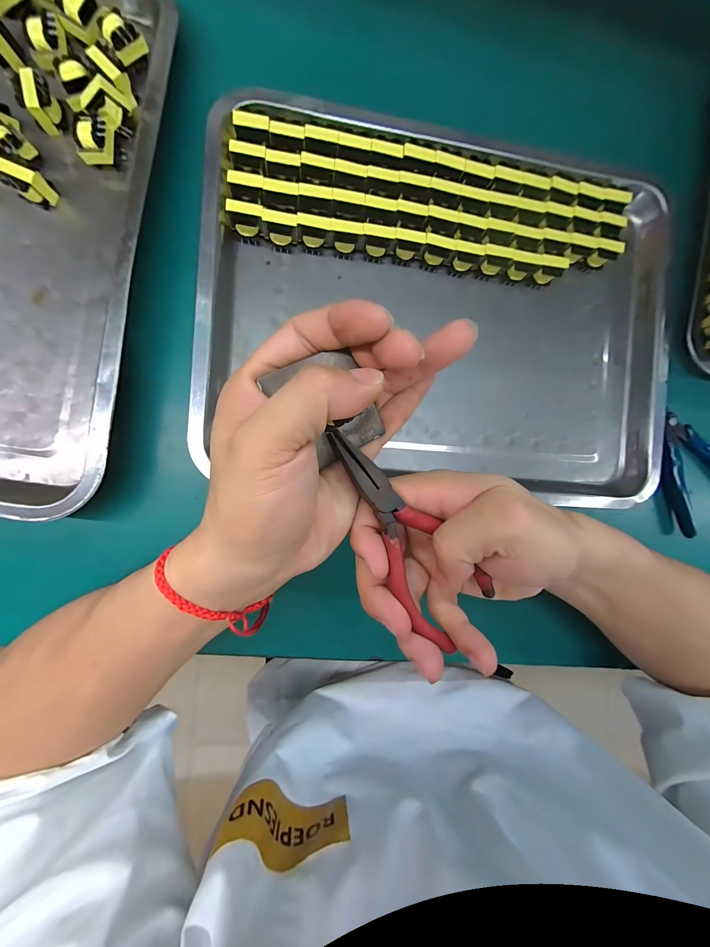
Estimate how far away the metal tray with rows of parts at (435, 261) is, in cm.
25.7
